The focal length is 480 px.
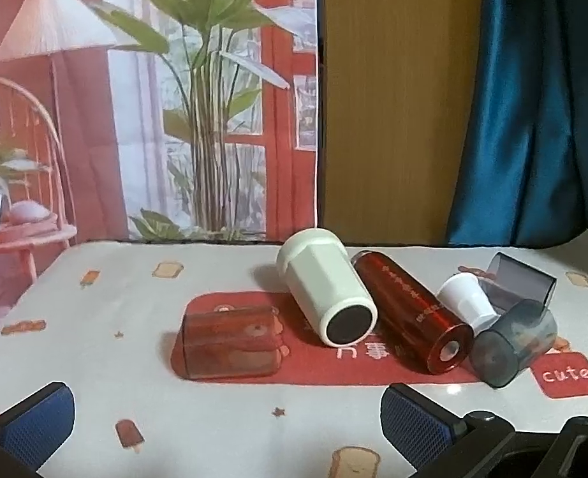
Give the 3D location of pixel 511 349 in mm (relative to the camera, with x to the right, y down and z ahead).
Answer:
(222, 105, 433)

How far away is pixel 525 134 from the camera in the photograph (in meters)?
0.676

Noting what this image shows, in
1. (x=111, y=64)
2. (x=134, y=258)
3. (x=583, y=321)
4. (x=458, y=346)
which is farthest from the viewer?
(x=111, y=64)

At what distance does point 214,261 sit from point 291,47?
1.466ft

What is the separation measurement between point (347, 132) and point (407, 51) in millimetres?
206

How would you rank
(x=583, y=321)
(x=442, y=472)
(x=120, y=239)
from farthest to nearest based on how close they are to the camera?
(x=120, y=239)
(x=583, y=321)
(x=442, y=472)

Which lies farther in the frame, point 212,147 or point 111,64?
point 212,147

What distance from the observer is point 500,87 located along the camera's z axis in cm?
65.7

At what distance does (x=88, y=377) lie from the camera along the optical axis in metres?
0.457

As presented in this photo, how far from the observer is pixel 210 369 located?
46.9cm

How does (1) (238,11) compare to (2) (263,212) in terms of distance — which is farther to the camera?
(2) (263,212)

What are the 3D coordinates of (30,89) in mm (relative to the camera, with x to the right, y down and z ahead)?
(-503, -306, 797)

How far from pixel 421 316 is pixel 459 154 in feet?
1.238

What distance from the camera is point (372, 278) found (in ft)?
1.900

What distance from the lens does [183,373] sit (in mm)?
476

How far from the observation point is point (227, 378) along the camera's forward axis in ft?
1.548

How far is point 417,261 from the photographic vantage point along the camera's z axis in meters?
0.719

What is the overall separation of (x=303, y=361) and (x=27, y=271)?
757 mm

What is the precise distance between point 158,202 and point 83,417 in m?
0.607

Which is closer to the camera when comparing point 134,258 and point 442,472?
point 442,472

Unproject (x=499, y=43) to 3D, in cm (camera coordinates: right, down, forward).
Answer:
(31.8, -29.5, 63.0)

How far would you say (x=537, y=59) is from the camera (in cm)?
61.5

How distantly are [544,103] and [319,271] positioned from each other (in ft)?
1.450
